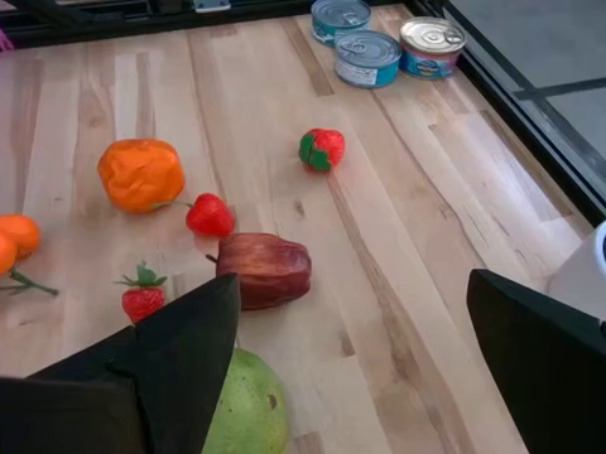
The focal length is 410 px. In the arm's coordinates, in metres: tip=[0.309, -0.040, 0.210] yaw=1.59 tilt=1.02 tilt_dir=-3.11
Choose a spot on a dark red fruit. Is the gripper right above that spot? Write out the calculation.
Dark red fruit: pixel (267, 267)
Spot straight below the gripper: (344, 449)
Offset right in the image ≈ -0.057 m
Offset up in the image ≈ 0.110 m
Image right, in the arm's axes = (cos(yaw), sin(yaw)) = (cos(1.59), sin(1.59)) = (-0.019, 1.000)
Image up, in the arm's axes = (-sin(yaw), cos(yaw)) = (-1.000, -0.019)
Move = offset right × image right + offset up × image up = -0.057 × (-0.019, 1.000) + 0.110 × (-1.000, -0.019) = (-0.109, -0.059) m
New position = tip + move = (0.309, -0.040) + (-0.109, -0.059) = (0.200, -0.099) m
Distance to move = √((-0.109)² + (-0.059)²) = 0.124 m
Lined up (within 0.02 m)? 0.124 ≥ 0.02, so no
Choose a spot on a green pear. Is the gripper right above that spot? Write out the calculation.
Green pear: pixel (244, 404)
Spot straight below the gripper: (344, 449)
Offset right in the image ≈ -0.060 m
Offset up in the image ≈ 0.011 m
Image right, in the arm's axes = (cos(yaw), sin(yaw)) = (cos(1.59), sin(1.59)) = (-0.019, 1.000)
Image up, in the arm's axes = (-sin(yaw), cos(yaw)) = (-1.000, -0.019)
Move = offset right × image right + offset up × image up = -0.060 × (-0.019, 1.000) + 0.011 × (-1.000, -0.019) = (-0.010, -0.060) m
New position = tip + move = (0.309, -0.040) + (-0.010, -0.060) = (0.299, -0.100) m
Distance to move = √((-0.010)² + (-0.060)²) = 0.061 m
Lined up (within 0.02 m)? 0.061 ≥ 0.02, so no
